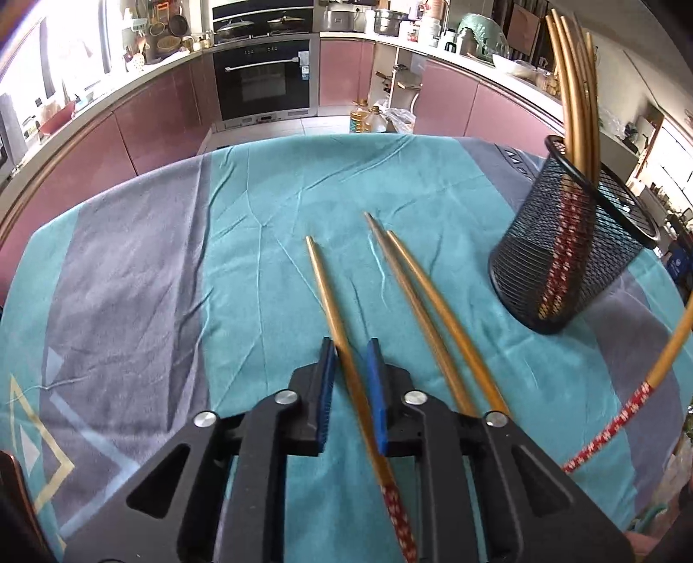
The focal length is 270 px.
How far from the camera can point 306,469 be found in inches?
3.52

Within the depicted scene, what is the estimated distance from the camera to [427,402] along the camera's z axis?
7.3 cm

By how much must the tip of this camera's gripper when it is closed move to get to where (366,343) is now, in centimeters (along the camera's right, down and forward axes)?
(0.9, -0.4, -0.6)

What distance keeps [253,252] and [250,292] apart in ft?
0.10

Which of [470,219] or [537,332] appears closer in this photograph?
[537,332]

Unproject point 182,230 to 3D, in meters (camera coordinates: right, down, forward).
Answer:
(-0.115, -0.034, 0.159)

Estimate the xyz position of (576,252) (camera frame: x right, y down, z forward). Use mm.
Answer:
(115, -13, 97)

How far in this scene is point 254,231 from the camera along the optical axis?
6.37 inches

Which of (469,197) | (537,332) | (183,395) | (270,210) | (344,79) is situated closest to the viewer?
(183,395)

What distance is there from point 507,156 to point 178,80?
5.794 ft

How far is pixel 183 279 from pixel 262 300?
0.05m

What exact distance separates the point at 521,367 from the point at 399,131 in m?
1.55

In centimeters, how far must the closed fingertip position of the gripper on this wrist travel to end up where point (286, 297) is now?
4.1

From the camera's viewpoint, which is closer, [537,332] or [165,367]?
[165,367]

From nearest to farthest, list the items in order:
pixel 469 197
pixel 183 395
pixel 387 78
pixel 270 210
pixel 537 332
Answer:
1. pixel 183 395
2. pixel 537 332
3. pixel 270 210
4. pixel 469 197
5. pixel 387 78

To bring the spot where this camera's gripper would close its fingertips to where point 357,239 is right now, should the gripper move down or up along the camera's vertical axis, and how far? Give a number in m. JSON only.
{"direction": "up", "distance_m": 0.059}

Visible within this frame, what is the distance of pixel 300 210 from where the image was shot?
175 millimetres

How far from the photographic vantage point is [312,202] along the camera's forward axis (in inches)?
7.08

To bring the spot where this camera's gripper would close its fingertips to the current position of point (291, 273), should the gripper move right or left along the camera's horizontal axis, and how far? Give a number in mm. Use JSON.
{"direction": "left", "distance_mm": 31}

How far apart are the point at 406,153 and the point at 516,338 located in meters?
0.18

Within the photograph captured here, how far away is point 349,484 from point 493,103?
0.95 m

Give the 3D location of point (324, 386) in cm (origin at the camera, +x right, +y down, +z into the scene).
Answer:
(-0.8, 3.7, 8.6)

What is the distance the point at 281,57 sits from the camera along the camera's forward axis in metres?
1.47

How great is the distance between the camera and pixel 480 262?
159 millimetres

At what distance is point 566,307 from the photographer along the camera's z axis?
0.379 feet

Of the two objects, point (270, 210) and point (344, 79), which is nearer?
point (270, 210)

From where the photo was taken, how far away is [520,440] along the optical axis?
52 millimetres
